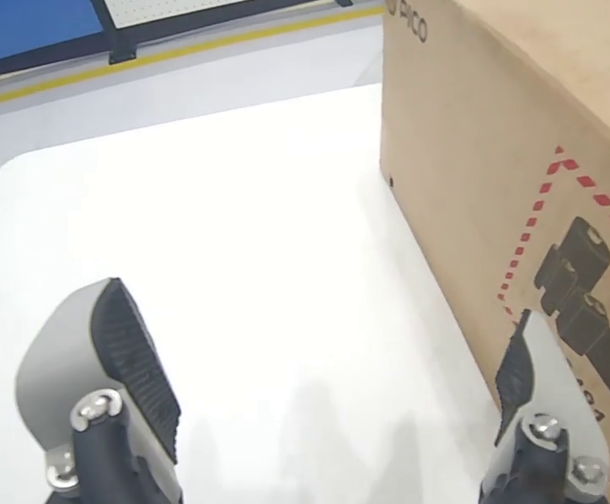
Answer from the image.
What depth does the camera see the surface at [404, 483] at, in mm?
197 millimeters
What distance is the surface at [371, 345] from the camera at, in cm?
25.3 centimeters
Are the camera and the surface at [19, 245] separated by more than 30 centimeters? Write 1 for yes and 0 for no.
1
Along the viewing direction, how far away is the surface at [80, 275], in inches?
12.8 inches
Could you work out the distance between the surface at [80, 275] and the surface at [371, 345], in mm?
239 millimeters
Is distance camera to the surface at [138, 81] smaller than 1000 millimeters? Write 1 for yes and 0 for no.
0
